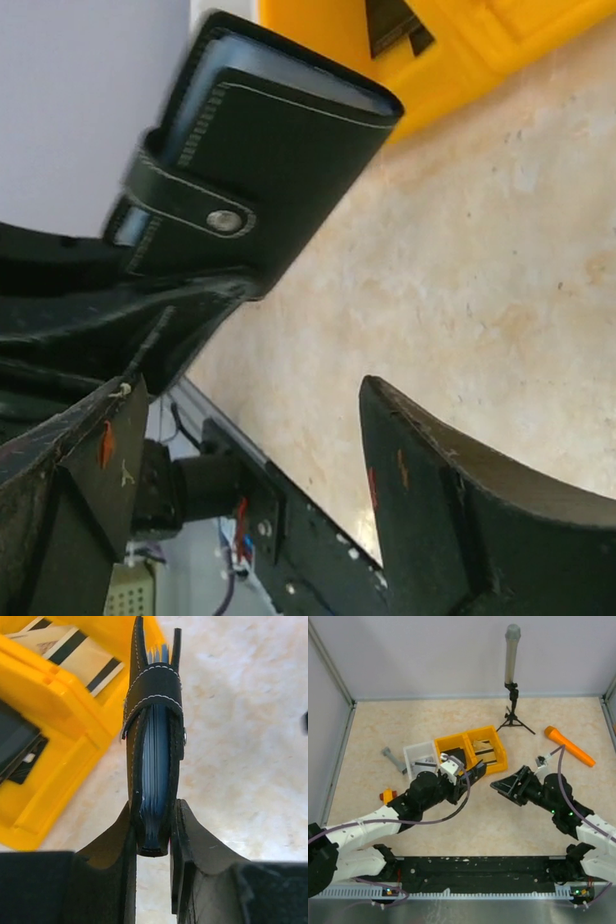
Compared with the fingertips, the snap near (226, 221) sits off to the side by 0.4 inches to the left.
Along the tool axis, the snap near (226, 221) sits beyond the tool tip by 2.9 inches.
